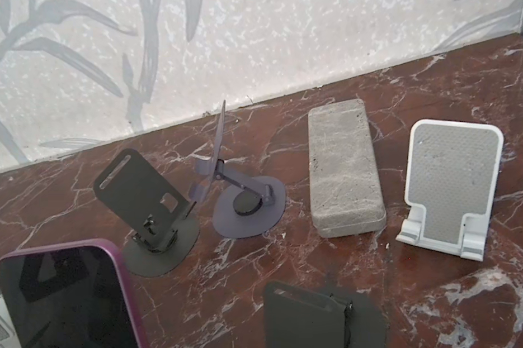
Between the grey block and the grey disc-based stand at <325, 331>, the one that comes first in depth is the grey disc-based stand.
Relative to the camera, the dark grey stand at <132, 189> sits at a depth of 34.9 cm.
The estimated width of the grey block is 6.4 cm.
